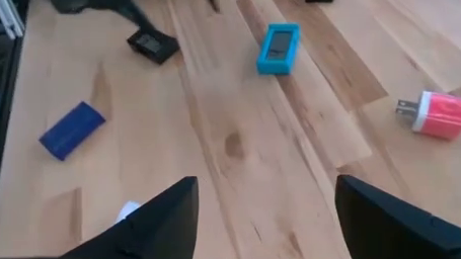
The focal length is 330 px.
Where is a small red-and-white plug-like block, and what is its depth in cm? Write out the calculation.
Position in the image: (440, 112)
Endpoints: (428, 134), (436, 93)
Apparent size = sqrt((436 - 428)**2 + (134 - 93)**2) = 42 px
True size ~ 3.3 cm
Distance from the camera = focal length * true size / apparent size = 330 * 3.3 / 42 = 25.9 cm
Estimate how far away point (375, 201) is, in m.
0.083
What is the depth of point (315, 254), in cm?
24.3
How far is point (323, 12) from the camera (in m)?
0.392
